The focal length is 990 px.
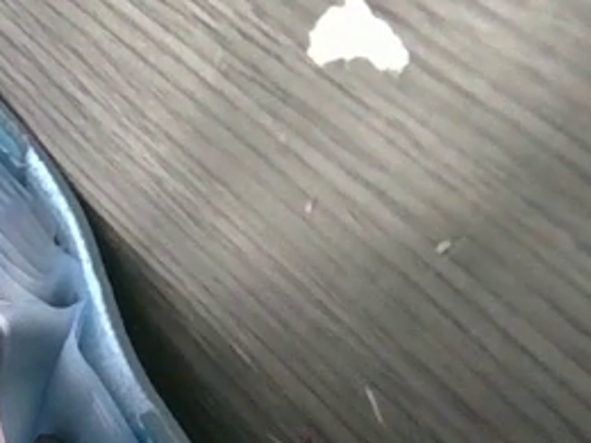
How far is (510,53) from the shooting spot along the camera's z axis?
0.08m

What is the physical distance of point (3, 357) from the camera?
12.6 centimetres

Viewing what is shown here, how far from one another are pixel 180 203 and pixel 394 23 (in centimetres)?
3.9

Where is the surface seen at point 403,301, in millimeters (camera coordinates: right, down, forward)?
(9, 8, 97)

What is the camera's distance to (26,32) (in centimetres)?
12.9

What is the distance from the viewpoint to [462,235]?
0.09 m

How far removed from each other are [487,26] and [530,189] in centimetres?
1.3

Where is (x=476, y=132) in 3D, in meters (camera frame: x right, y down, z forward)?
(0.013, -0.007, 0.085)

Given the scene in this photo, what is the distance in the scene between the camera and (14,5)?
5.04 inches

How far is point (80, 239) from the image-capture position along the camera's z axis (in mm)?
129

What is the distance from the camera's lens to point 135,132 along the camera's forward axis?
118 mm

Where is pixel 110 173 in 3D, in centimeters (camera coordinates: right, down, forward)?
(-2.4, -0.6, 12.6)

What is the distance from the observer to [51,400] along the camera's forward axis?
13.1cm

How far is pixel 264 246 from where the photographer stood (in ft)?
0.36
